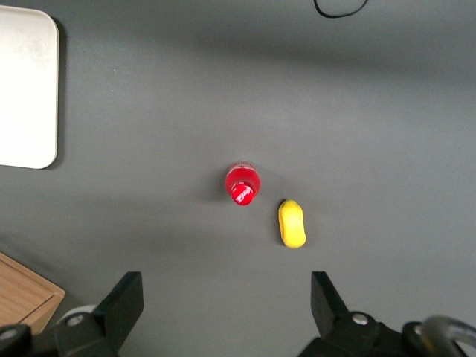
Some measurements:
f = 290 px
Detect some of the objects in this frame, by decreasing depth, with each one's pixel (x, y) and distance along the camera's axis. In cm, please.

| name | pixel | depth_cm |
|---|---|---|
| wooden box | [26, 297] | 49.7 |
| white tray | [29, 51] | 49.1 |
| red bottle | [242, 181] | 36.7 |

